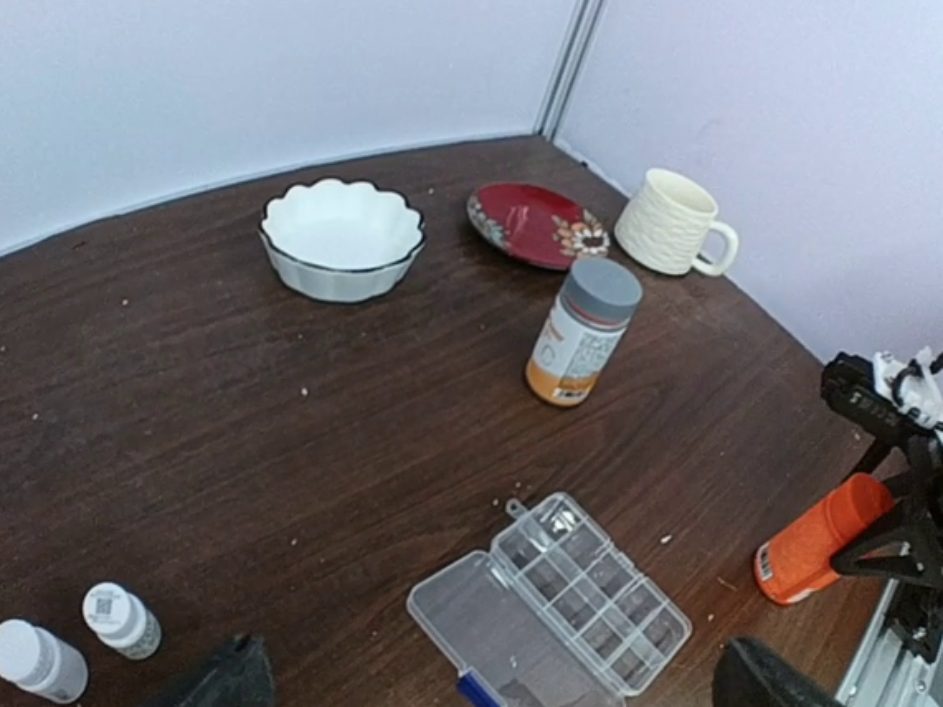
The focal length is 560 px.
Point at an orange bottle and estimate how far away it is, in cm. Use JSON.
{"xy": [791, 562], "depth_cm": 33.1}
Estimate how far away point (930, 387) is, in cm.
25.8
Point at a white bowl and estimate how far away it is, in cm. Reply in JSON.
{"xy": [339, 240], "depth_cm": 47.3}
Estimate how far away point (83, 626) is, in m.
0.230
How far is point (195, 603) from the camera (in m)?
0.262
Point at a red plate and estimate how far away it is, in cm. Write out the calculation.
Position in the image: (534, 223)
Edge pixels: (469, 197), (604, 254)
Apparent size = sqrt((604 - 469)**2 + (254 - 197)**2) = 147 px
Actual size ~ 15.4 cm
Distance = focal length * actual size / apparent size = 560 * 15.4 / 147 = 58.7 cm
